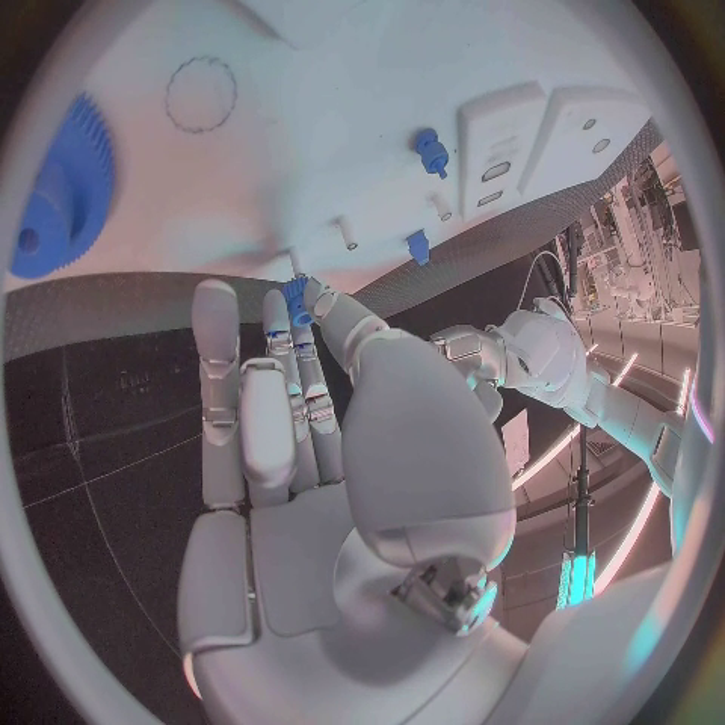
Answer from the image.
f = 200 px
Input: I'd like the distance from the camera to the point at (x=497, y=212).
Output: around 7.1 inches
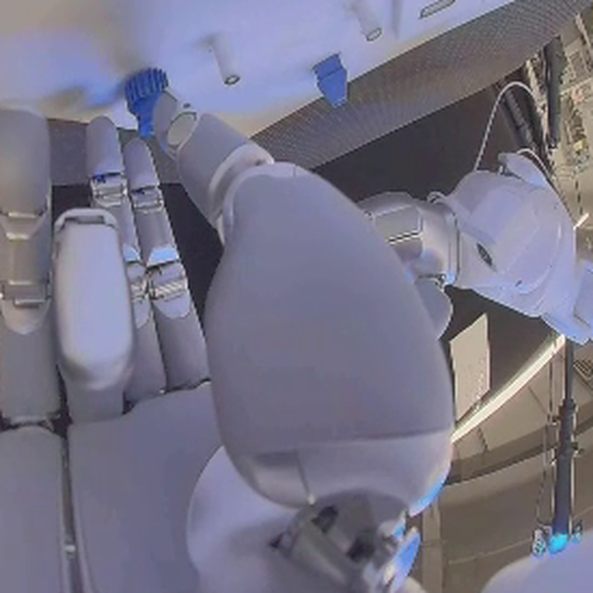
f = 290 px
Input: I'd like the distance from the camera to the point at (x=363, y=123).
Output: around 16.3 inches
